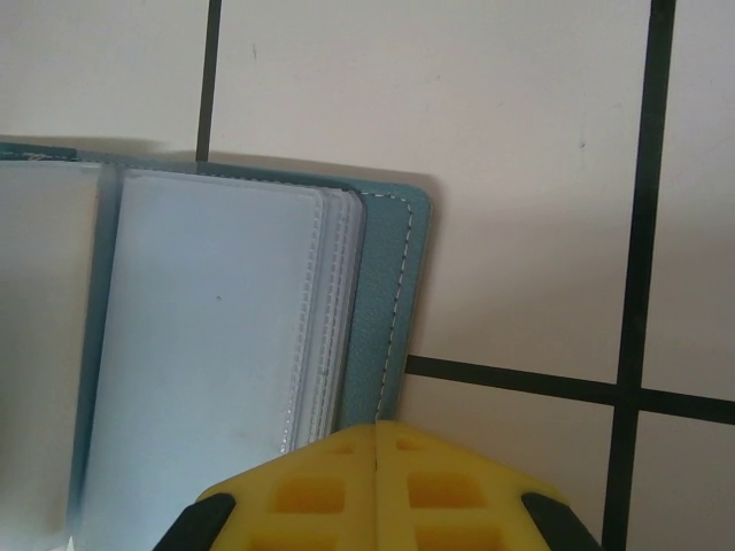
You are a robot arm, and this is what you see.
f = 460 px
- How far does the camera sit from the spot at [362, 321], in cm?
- 9.2 cm
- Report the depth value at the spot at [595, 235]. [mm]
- 83 mm
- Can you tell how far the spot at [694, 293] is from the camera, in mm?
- 78 mm
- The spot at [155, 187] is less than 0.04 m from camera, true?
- No
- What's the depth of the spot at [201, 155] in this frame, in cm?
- 11.5 cm
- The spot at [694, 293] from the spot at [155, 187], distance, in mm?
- 110 mm
